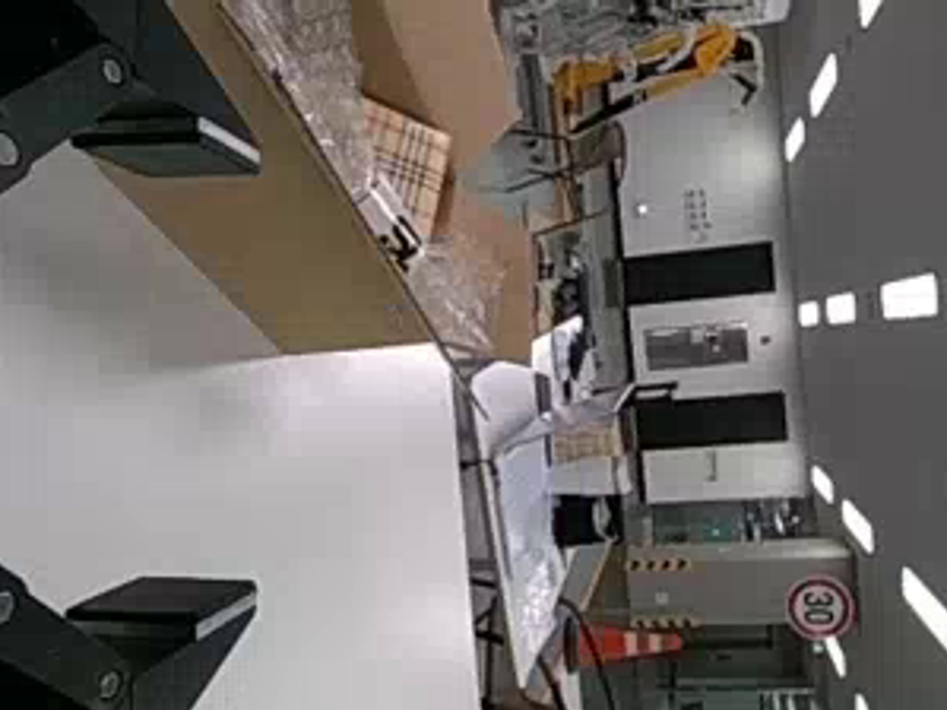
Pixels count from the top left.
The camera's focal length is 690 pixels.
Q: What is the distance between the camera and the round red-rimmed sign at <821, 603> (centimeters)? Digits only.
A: 480.9
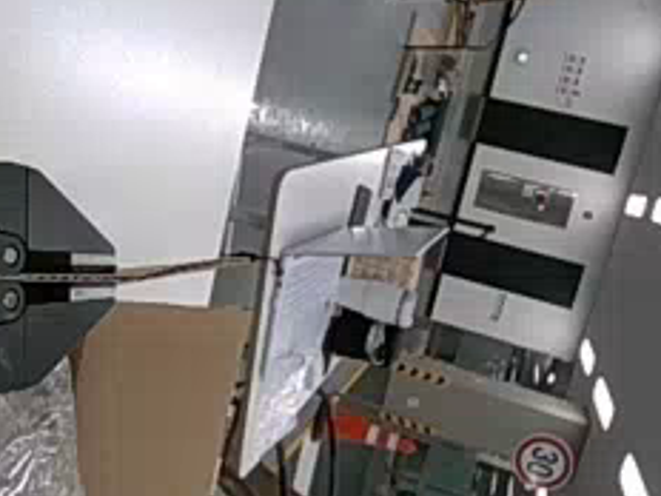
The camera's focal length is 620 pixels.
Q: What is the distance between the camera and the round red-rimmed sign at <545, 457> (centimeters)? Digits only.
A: 480.4
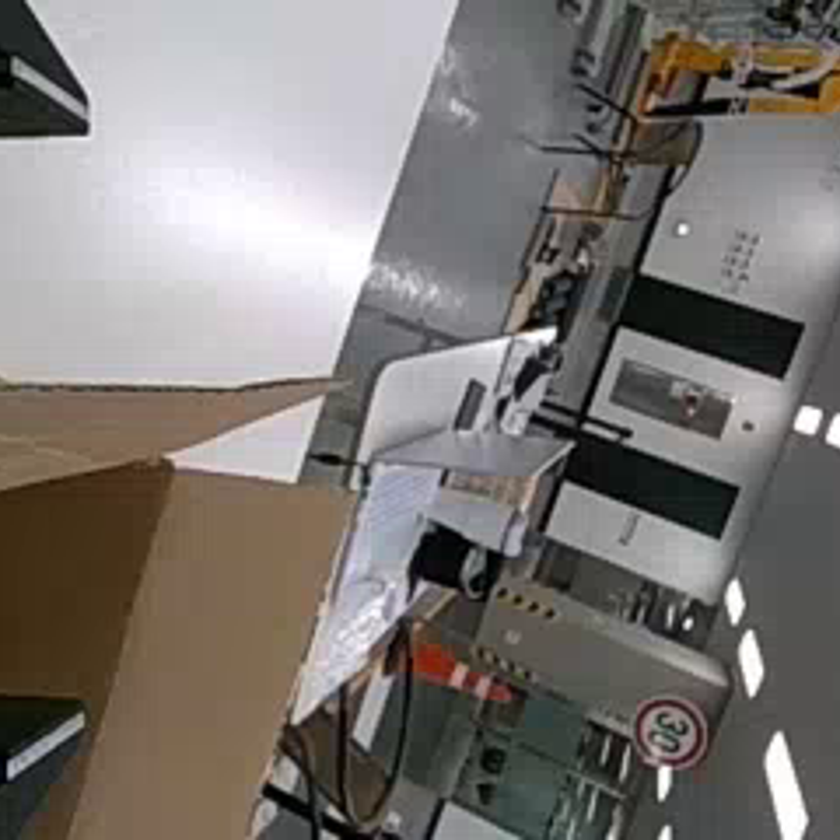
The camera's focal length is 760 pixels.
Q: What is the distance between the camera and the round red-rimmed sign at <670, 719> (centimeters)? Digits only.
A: 467.8
